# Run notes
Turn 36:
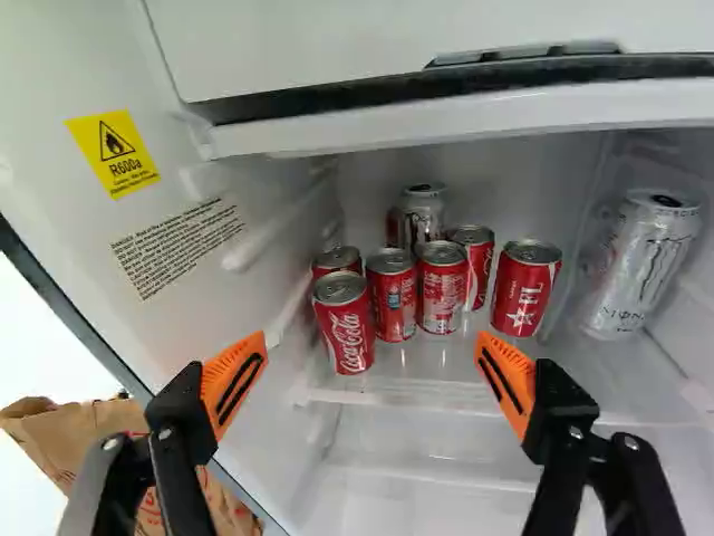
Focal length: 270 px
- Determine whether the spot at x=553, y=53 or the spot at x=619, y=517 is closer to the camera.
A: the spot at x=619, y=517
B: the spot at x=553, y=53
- A
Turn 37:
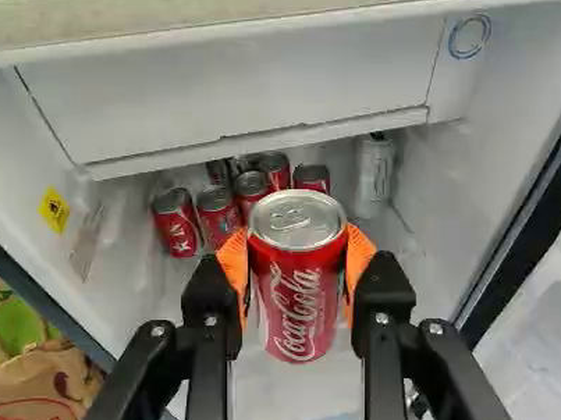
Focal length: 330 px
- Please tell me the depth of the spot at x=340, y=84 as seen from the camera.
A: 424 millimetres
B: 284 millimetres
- B
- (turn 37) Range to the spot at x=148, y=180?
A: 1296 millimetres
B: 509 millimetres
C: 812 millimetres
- B
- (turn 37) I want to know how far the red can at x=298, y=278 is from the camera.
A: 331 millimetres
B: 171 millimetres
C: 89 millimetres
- B
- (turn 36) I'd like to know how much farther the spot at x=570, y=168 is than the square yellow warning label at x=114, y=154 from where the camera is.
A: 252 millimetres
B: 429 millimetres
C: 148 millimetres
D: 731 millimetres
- A
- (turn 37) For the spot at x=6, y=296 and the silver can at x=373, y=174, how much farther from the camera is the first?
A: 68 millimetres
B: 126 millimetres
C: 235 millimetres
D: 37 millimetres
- C
